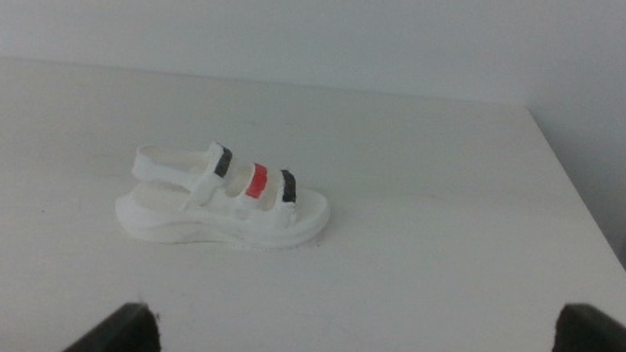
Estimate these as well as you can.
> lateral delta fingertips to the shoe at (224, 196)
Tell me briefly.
Taken left-right from the claw, the shoe at (224, 196) is located 71 millimetres left.
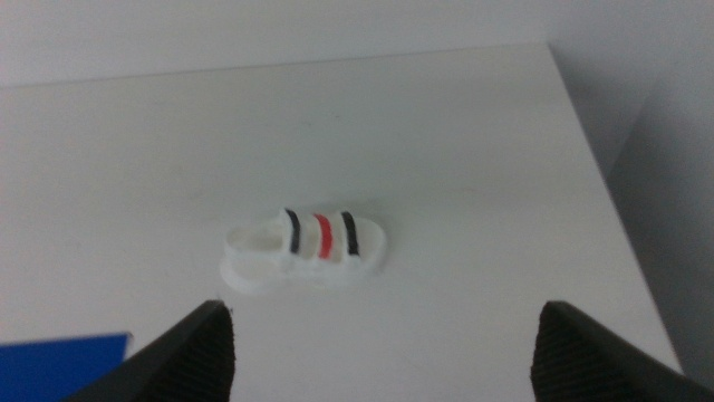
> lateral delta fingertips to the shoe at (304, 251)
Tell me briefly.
Taken left-right from the claw, the shoe at (304, 251) is located 50 millimetres left.
